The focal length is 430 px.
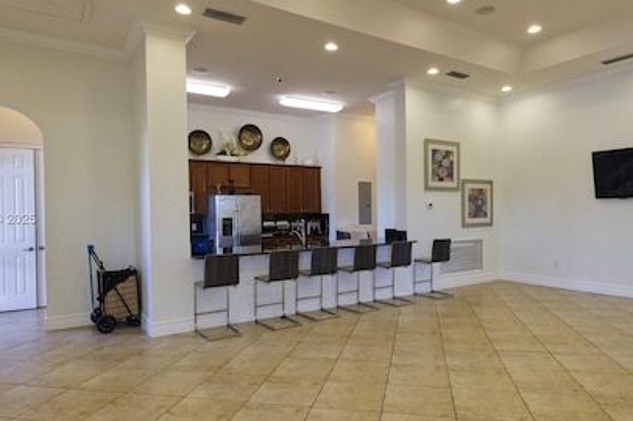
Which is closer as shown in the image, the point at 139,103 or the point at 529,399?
the point at 529,399

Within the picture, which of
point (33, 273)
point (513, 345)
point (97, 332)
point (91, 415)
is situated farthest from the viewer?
point (33, 273)

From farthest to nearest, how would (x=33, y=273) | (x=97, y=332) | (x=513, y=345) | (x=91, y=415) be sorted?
(x=33, y=273), (x=97, y=332), (x=513, y=345), (x=91, y=415)

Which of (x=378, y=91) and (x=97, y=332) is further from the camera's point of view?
(x=378, y=91)

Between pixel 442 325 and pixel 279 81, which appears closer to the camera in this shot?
pixel 442 325

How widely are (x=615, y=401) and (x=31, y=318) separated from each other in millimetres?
6395

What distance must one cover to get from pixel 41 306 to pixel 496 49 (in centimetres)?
755

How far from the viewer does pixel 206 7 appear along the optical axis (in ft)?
14.1

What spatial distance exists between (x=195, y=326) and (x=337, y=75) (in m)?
4.02

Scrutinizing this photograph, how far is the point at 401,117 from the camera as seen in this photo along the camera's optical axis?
263 inches

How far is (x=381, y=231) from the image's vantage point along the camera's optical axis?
7133 mm

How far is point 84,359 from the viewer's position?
13.3 ft

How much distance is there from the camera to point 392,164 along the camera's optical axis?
22.5ft

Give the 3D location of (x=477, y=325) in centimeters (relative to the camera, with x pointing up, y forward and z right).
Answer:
(-134, 486, 190)

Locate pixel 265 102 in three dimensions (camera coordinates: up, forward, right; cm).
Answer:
(198, 789, -91)

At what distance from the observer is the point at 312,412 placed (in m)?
2.85

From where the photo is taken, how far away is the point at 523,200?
7.39m

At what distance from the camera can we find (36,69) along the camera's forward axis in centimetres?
505

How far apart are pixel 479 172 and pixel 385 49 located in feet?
10.5

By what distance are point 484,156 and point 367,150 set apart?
2.64m

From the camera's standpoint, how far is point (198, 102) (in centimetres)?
792

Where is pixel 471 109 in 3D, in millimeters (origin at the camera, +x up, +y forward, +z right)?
(1750, 7353, 2728)

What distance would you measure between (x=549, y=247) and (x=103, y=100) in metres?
7.02
